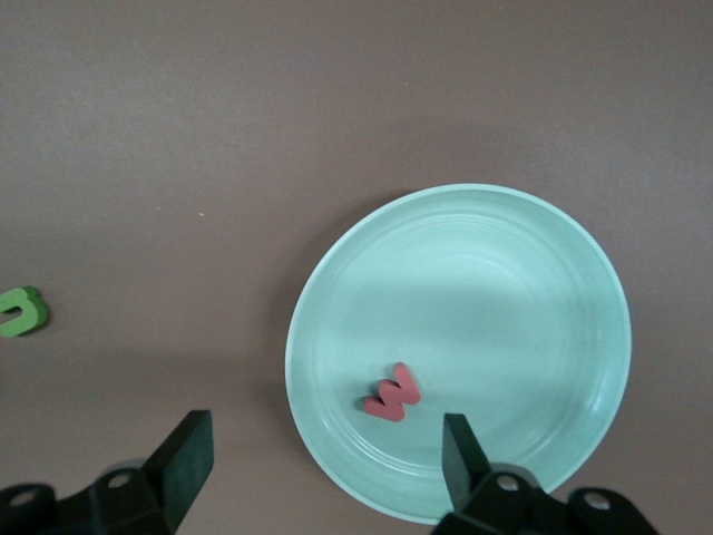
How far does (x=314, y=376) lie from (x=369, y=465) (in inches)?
2.58

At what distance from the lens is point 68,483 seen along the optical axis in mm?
257

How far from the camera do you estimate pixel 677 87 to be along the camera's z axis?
0.256 m

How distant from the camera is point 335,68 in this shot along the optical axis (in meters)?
0.238

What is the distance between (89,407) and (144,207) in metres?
0.123

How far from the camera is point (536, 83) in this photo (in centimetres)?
24.9

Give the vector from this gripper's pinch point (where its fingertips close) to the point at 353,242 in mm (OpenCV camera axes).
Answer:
(8, -74, 67)

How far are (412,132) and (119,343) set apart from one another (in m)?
0.209

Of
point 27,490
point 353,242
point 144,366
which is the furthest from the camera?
point 144,366

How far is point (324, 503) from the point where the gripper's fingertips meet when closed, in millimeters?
141

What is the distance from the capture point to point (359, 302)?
0.251 metres

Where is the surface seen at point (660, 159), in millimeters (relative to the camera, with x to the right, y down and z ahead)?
(184, -67, 261)

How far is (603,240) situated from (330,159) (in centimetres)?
17.4

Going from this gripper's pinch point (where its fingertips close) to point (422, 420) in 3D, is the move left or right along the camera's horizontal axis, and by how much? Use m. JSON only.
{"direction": "right", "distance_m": 0.050}

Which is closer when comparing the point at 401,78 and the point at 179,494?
the point at 179,494

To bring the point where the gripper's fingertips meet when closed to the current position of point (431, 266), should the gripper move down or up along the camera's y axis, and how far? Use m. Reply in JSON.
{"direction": "up", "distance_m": 0.061}

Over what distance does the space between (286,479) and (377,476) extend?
5.7 centimetres

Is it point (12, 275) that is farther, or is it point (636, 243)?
point (636, 243)

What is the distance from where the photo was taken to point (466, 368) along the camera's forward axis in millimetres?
264

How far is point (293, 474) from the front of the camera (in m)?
0.268

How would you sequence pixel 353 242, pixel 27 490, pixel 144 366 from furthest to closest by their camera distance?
pixel 144 366 → pixel 353 242 → pixel 27 490

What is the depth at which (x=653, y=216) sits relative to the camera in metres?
0.266

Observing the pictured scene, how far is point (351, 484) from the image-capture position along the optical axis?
0.807ft

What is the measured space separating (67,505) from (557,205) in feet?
0.868

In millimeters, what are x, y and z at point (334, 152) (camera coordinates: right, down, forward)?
(-14, -66, 244)

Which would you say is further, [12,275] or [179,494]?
[12,275]

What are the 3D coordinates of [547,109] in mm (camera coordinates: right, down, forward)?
(110, -94, 251)
